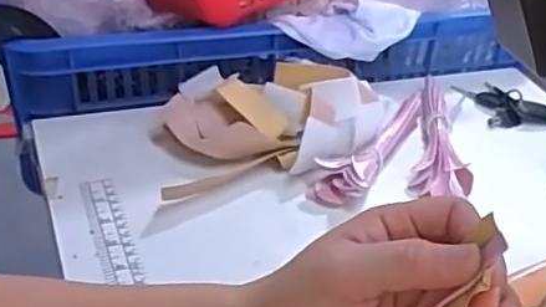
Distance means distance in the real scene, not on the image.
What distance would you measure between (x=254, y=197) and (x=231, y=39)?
0.18 m

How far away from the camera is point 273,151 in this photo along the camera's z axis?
606mm

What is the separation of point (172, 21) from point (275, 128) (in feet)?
0.54

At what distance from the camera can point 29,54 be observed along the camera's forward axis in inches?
25.25

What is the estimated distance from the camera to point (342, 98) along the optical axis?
61.6 centimetres

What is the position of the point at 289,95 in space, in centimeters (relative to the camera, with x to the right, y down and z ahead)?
(1.5, -5.0, 60.4)

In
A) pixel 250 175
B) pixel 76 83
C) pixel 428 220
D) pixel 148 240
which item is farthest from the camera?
pixel 76 83

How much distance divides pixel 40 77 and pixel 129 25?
0.301ft

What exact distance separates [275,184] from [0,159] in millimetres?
1386

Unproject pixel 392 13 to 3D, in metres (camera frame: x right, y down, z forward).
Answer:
(0.123, -0.144, 0.704)

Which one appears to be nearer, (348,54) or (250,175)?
(250,175)

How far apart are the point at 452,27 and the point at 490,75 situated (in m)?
0.08

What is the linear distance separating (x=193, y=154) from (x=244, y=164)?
0.04 meters

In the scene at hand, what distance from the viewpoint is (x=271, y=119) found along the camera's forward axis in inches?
24.06

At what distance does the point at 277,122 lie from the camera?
61.0 centimetres

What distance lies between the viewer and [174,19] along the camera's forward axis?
0.69 m

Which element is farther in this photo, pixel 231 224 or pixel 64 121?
pixel 64 121

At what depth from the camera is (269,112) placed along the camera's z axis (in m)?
0.61

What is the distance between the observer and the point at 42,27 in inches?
26.39

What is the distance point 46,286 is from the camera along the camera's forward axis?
0.36m

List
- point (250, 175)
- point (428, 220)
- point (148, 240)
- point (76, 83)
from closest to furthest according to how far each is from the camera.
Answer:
point (428, 220) → point (148, 240) → point (250, 175) → point (76, 83)

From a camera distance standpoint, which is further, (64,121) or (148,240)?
(64,121)

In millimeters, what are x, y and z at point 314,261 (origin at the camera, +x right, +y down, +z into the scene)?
(18, 46, 297)
